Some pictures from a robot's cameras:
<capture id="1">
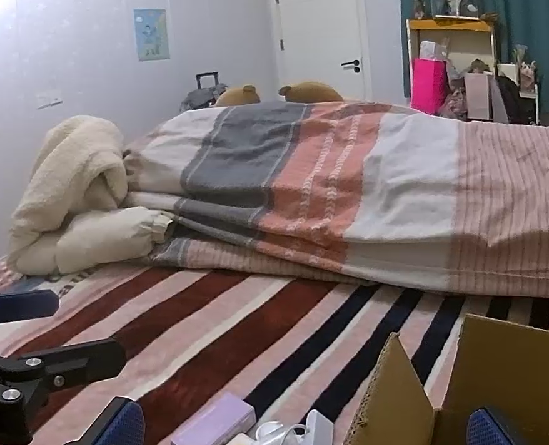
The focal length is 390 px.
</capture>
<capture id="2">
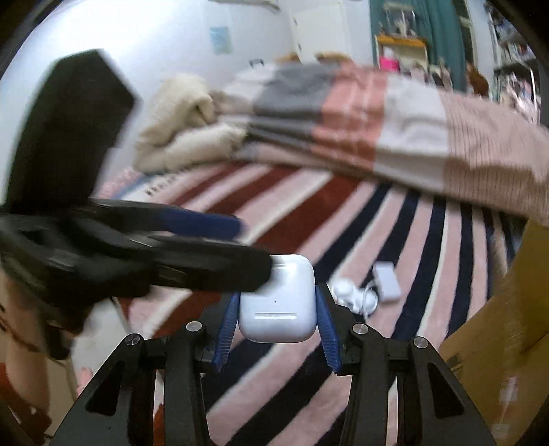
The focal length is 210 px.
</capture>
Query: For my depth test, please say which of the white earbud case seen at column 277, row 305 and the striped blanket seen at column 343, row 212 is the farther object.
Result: striped blanket
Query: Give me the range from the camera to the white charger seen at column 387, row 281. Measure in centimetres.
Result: 23.6
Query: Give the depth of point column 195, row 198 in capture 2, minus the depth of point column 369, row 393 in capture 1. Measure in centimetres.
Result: 29.4
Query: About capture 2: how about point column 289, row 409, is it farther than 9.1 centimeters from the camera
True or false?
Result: true
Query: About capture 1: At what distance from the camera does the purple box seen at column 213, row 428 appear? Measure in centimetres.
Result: 32.7
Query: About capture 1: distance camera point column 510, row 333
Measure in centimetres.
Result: 20.0
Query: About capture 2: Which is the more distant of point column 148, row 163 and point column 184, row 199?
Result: point column 148, row 163
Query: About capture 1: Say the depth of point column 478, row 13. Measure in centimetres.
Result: 209.6
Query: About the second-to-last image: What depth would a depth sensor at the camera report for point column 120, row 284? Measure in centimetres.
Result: 68.7
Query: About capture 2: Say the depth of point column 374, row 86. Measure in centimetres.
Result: 42.0
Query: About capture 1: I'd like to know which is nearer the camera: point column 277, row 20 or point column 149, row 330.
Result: point column 149, row 330
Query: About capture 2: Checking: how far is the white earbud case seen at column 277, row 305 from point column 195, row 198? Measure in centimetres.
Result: 42.0
